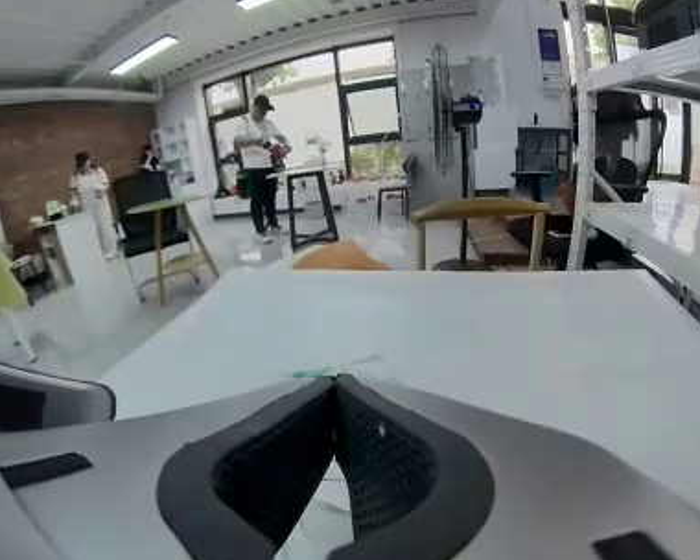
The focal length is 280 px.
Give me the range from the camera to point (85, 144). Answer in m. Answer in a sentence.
Point (85, 144) sits about 2.94 m away.
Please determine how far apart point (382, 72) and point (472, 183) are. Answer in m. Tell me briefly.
About 2.11 m, straight-line.
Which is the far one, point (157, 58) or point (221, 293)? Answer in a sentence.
Point (157, 58) is the more distant one.
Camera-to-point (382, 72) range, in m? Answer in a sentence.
It's about 3.37 m away.
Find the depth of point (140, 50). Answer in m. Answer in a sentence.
Point (140, 50) sits about 2.09 m away.
